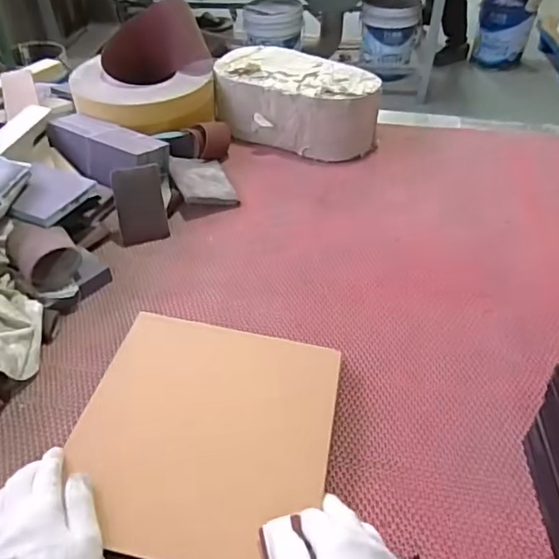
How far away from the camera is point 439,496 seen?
20.19 inches

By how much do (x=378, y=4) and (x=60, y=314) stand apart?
2.115 m

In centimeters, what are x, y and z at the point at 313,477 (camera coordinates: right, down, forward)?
(3.0, 18.1, 49.6)

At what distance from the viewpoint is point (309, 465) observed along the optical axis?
0.505m

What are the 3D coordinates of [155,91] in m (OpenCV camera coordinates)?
(-0.205, -0.309, 0.851)

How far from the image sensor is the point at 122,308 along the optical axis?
66.5 cm

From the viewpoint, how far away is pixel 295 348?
59.6 centimetres

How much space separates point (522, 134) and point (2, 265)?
0.860 metres

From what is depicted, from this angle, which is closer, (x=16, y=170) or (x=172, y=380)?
(x=172, y=380)

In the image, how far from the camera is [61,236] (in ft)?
2.142

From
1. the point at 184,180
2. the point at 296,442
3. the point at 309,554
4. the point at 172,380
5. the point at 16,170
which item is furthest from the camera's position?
the point at 184,180

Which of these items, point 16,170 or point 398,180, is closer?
point 16,170

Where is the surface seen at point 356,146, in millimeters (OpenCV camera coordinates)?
(127, -220, 875)

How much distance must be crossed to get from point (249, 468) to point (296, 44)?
2213 mm

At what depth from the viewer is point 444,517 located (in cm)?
49.7

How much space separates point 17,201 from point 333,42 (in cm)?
222.9

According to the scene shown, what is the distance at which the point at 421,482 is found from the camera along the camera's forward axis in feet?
1.714

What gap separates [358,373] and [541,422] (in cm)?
18.2

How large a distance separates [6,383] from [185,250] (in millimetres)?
281

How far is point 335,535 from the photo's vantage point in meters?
0.399

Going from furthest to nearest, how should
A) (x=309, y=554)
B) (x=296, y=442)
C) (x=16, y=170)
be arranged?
(x=16, y=170) → (x=296, y=442) → (x=309, y=554)

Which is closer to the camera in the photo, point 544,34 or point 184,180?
point 184,180

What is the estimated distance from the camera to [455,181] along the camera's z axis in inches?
33.84
